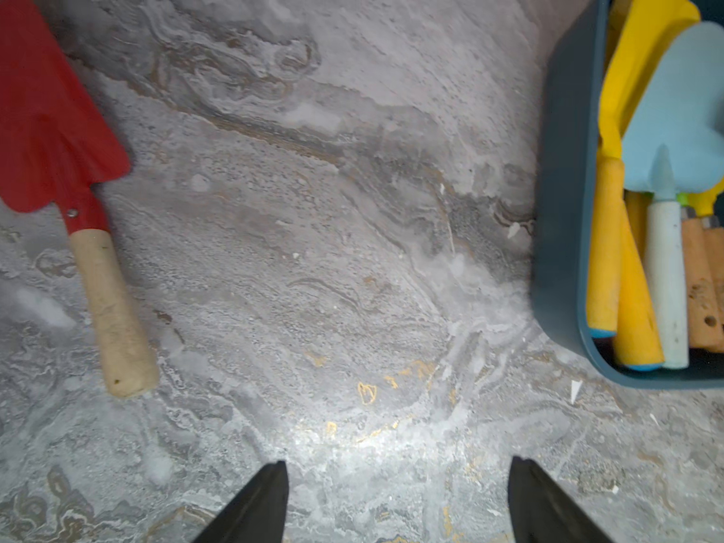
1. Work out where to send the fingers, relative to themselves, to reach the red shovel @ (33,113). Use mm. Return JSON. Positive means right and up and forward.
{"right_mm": -201, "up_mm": 91, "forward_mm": 137}
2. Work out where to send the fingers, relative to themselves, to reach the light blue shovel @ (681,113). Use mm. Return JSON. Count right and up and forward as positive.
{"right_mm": 172, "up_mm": 91, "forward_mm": 157}
